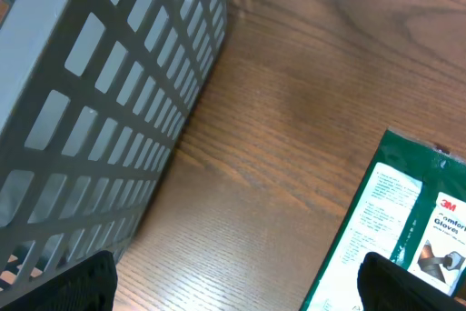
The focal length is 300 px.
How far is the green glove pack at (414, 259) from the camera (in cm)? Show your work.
True size: about 13.3 cm
Edges: (342, 224), (462, 282)
Size in the image = sqrt((462 - 342)^2 + (282 - 224)^2) = 133 px
Distance from the camera = focal length * true size / size in the image = 300 * 13.3 / 133 = 30.0 cm
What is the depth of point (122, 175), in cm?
21.6
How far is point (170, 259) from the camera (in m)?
0.34
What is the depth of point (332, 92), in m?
0.35
